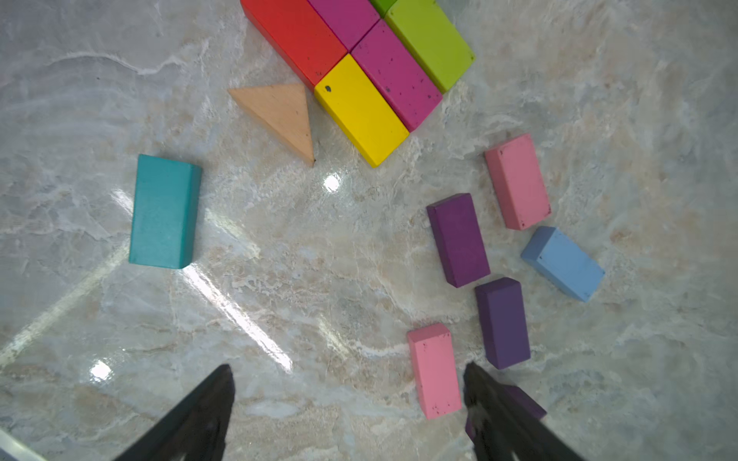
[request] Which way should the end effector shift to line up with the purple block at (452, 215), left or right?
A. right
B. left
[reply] A.
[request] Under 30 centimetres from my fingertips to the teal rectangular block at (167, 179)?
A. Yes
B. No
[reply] A.
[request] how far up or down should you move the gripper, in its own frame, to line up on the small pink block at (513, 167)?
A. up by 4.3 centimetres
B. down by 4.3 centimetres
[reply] A.
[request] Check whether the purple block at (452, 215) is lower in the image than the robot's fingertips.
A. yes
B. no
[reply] B.
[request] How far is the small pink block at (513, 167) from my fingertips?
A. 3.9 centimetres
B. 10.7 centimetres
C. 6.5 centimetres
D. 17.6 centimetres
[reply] D.
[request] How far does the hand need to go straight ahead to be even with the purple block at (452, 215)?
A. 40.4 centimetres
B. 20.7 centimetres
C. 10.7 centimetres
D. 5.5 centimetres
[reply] C.
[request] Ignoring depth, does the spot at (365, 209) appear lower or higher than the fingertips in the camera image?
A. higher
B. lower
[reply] A.
